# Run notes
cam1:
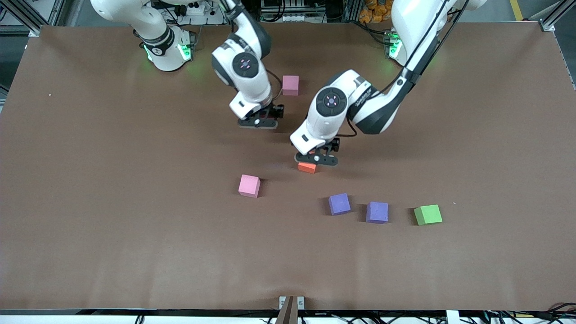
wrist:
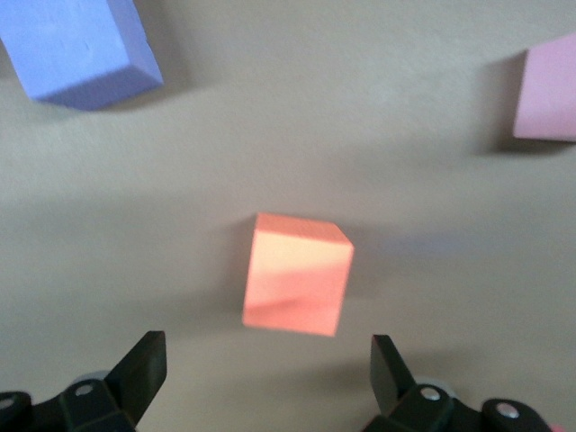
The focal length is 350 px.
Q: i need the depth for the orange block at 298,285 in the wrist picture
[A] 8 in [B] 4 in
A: [A]
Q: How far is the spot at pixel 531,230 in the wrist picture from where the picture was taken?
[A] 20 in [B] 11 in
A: [B]
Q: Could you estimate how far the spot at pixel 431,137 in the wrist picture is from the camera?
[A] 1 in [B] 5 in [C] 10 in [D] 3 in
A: [C]
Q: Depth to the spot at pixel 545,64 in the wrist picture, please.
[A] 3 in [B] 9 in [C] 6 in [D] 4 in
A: [B]
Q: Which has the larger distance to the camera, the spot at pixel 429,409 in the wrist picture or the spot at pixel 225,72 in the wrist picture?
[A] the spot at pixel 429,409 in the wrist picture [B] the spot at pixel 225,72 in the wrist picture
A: [B]
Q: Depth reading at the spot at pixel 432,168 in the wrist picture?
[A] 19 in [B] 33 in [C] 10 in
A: [C]
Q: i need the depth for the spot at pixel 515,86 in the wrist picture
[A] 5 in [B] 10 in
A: [B]
